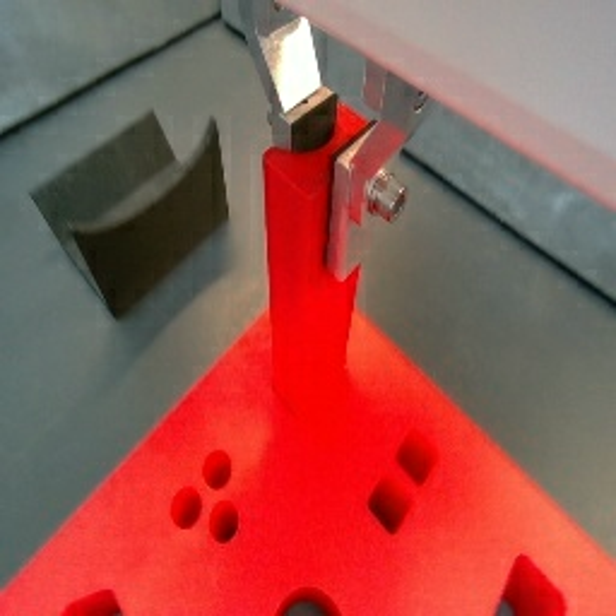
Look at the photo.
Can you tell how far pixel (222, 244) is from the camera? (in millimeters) 329 millimeters
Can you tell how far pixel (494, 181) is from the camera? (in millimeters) 342 millimeters
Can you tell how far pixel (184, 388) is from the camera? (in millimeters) 270 millimeters
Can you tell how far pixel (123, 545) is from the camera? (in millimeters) 180 millimeters
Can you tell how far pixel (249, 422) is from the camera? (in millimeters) 208 millimeters
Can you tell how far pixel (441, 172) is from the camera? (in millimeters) 366 millimeters
